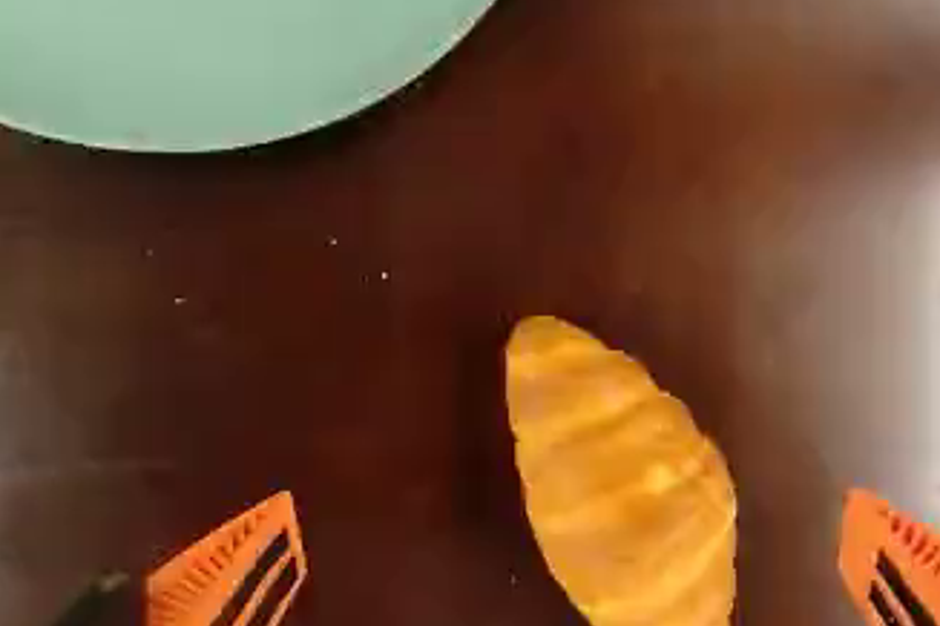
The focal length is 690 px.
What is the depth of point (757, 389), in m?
0.26
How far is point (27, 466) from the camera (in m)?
0.23
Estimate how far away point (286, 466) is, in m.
0.24
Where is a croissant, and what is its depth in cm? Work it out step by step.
Pixel: (630, 495)
Edge pixels: (535, 538), (728, 474)
Span in pixels = sqrt((728 - 535)**2 + (538 - 474)**2) = 203 px
Actual span ~ 6.6 cm
Depth = focal length * actual span / span in pixels = 690 * 6.6 / 203 = 22.4 cm
